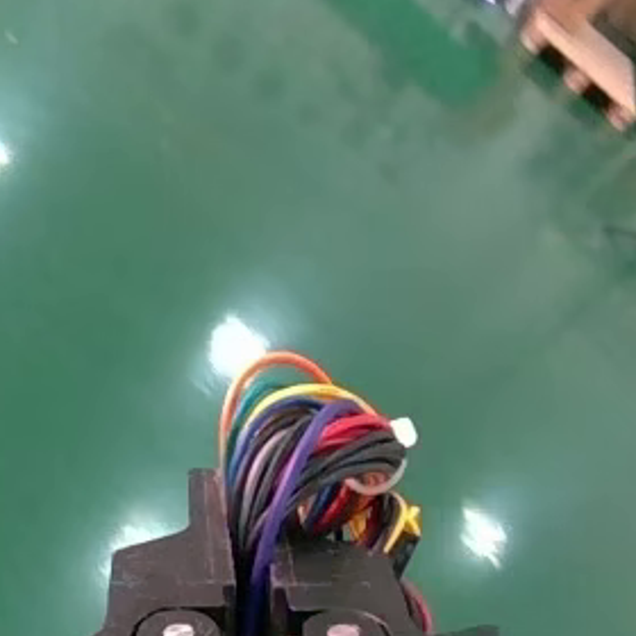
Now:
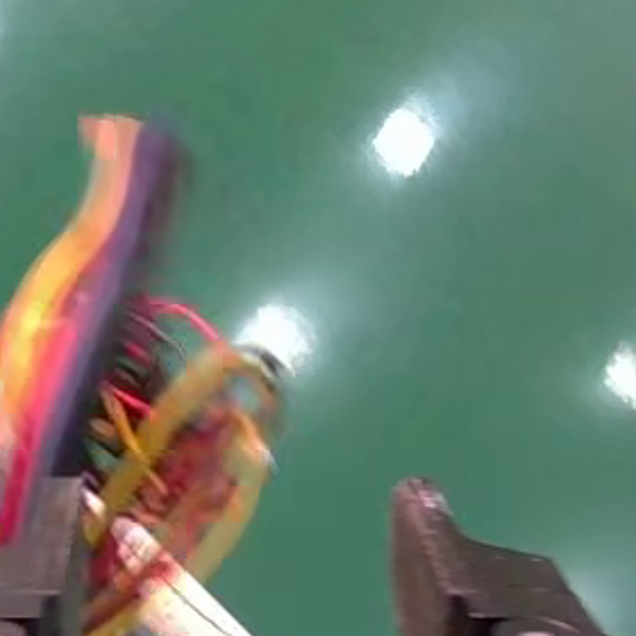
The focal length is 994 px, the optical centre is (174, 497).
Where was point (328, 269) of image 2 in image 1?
[155, 498]
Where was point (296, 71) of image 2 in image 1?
[98, 330]
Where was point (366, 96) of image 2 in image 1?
[178, 334]
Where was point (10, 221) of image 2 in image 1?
out of view
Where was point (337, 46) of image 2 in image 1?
[132, 302]
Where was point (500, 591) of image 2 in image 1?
on the gripper
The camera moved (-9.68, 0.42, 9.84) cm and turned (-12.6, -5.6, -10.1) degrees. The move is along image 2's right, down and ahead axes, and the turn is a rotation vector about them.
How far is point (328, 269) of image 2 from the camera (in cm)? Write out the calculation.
Same point in image 1: (155, 498)
Lens distortion: small
Corrected for the turn = (155, 498) rotated by (12.6, 5.6, 10.1) degrees = (273, 282)
Parallax in x = 273 - 328 = -55 px
Pixels from centre = 273 - 174 = 99 px
Depth = (focal length × move right - pixels from centre × move ahead) / parallax = (994 × (-9.68) - 99 × 9.84) / (-55) = (-9621.92 - 974.16) / (-55) = -10596.08 / (-55) = 192.7 cm
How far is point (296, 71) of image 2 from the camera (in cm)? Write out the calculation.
Same point in image 1: (98, 330)
Lens distortion: small
Corrected for the turn = (98, 330) rotated by (12.6, 5.6, 10.1) degrees = (246, 91)
Parallax in x = 246 - 296 = -50 px
Pixels from centre = 246 - 174 = 72 px
Depth = (focal length × move right - pixels from centre × move ahead) / parallax = (994 × (-9.68) - 72 × 9.84) / (-50) = (-9621.92 - 708.48) / (-50) = -10330.4 / (-50) = 206.6 cm
